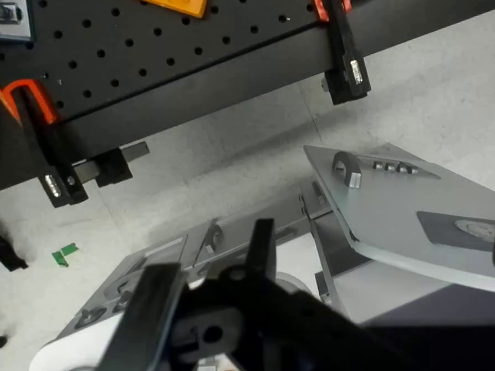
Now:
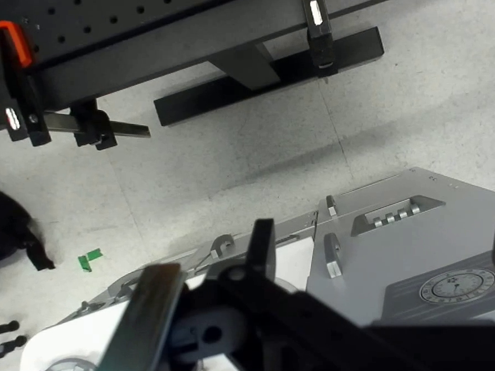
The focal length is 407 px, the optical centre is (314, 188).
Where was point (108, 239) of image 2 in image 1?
[83, 233]
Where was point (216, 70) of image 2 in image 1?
hidden
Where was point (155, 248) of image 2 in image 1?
[134, 238]
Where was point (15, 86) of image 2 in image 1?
[49, 150]
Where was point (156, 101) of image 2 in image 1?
hidden
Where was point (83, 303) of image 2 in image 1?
[83, 311]
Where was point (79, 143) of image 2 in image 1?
[100, 185]
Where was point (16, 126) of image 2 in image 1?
[58, 193]
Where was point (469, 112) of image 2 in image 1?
[434, 86]
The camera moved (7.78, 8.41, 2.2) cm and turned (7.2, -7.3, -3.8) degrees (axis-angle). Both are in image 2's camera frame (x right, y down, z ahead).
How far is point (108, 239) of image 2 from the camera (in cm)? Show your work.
Match in image 1: (83, 233)
Lens distortion: small
Corrected for the turn = (83, 233) rotated by (-7.2, 7.3, 3.8) degrees = (140, 268)
Disparity in x = 140 − 108 = 32 px
Pixels from centre = 140 − 314 = -174 px
Depth = (focal length × move right − pixels from centre × move ahead) / disparity = (407 × 7.78 − (-174) × 2.2) / 32 = (3166.46 − (-382.8)) / 32 = 3549.26 / 32 = 110.9 cm
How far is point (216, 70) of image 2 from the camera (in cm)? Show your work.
Match in image 1: hidden, so can't triangulate
Depth by eye ≈ 107.4 cm
